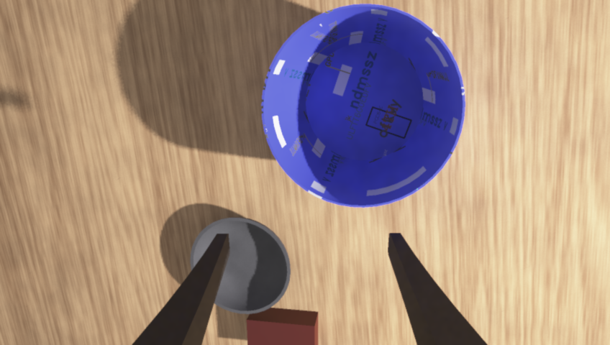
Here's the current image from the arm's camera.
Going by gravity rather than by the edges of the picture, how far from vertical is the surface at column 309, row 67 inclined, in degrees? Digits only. 22
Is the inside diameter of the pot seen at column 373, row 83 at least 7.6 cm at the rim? yes
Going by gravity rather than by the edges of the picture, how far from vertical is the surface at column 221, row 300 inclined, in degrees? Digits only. 21
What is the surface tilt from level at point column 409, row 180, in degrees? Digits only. 87
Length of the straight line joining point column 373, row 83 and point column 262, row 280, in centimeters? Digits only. 20.6
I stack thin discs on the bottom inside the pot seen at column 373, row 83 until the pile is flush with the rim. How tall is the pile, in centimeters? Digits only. 8.1
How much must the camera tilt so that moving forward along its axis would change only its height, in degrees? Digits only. 16
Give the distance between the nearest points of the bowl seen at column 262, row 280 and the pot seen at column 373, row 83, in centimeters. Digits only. 7.3
